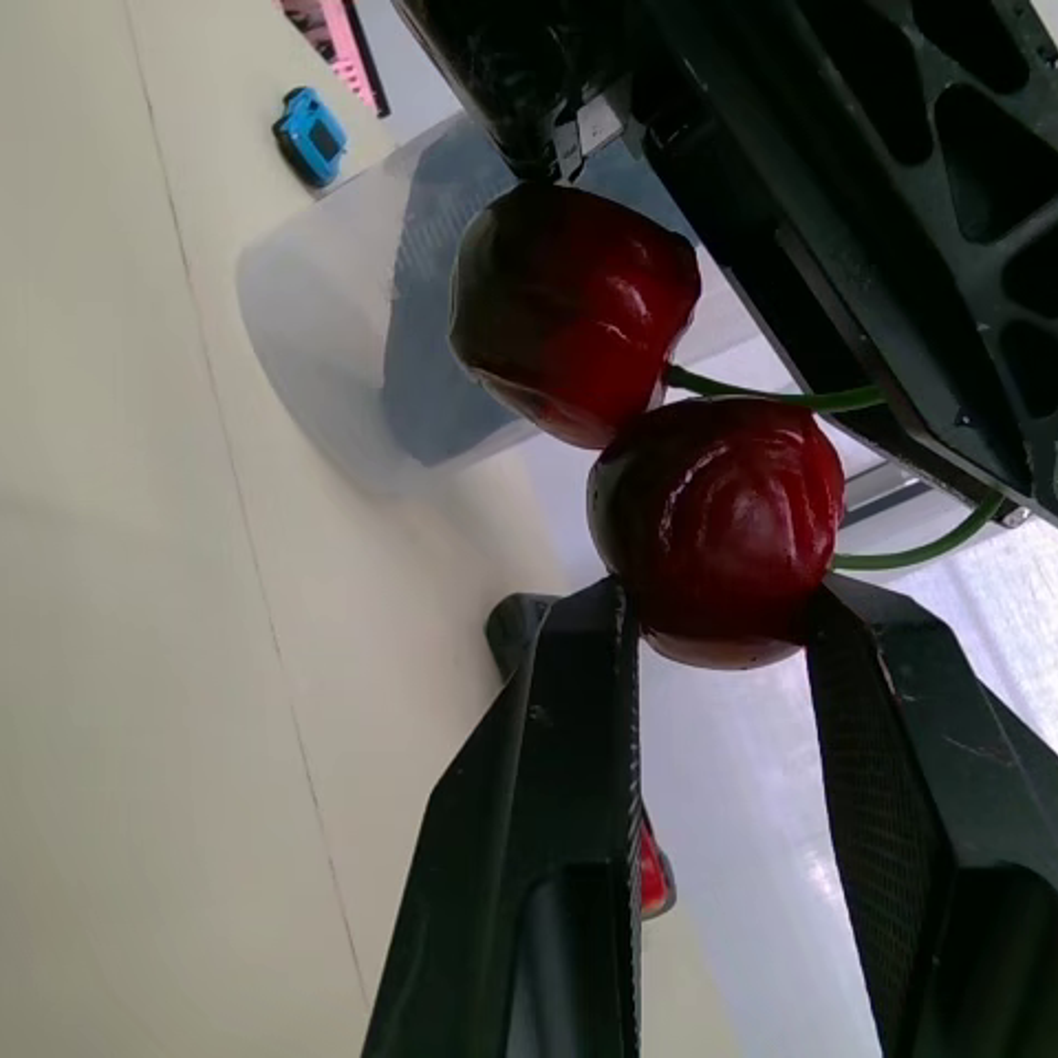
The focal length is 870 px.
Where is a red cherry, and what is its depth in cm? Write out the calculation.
Location: (717, 494)
Endpoints: (716, 400), (716, 666)
Span in the image = 666 - 400 = 266 px
Real span ≈ 2.8 cm
Depth = focal length · real span / span in the image = 870 · 2.8 / 266 = 9.2 cm
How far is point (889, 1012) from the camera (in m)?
0.068
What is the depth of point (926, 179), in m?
0.071
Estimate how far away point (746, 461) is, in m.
0.085
